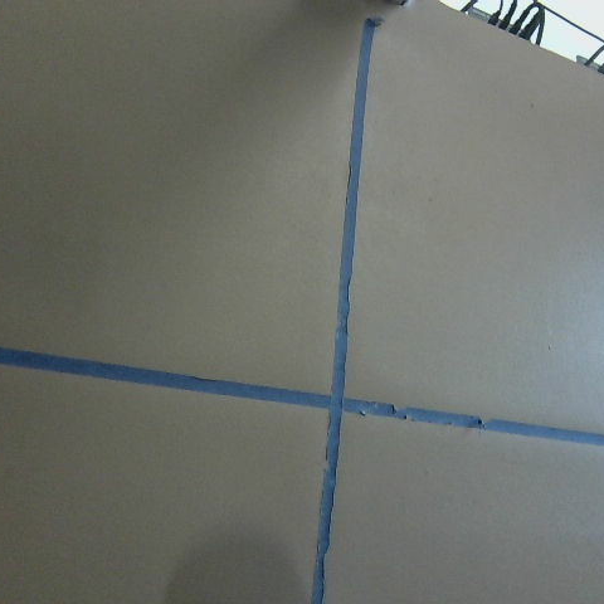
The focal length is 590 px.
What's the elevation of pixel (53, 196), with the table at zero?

0.0 inches

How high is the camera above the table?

16.0 inches

